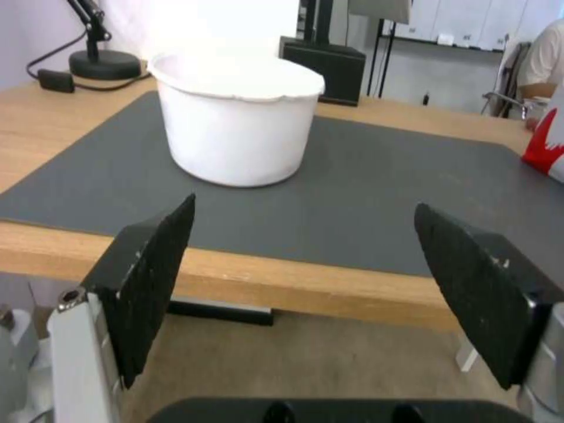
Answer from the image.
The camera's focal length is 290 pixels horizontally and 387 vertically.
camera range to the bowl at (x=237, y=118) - 31.4 cm
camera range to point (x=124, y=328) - 7.8 cm
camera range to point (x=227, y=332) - 119.1 cm
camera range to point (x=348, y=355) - 118.3 cm
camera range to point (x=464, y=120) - 78.5 cm
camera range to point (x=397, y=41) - 282.4 cm
